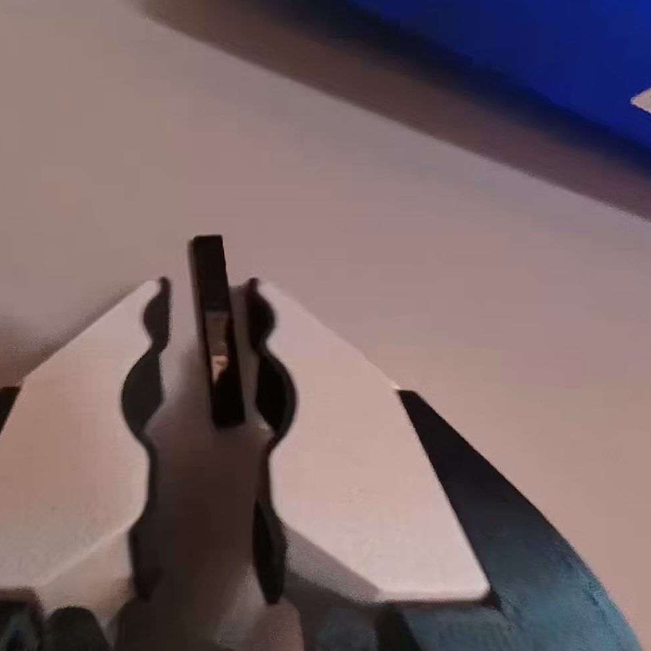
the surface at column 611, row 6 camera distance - 14 cm.
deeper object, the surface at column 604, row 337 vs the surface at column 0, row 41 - The surface at column 604, row 337.
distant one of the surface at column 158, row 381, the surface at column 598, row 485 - The surface at column 598, row 485.
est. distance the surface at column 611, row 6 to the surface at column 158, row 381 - 13 cm.
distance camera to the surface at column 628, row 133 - 18 cm.
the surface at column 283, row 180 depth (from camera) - 17 cm.
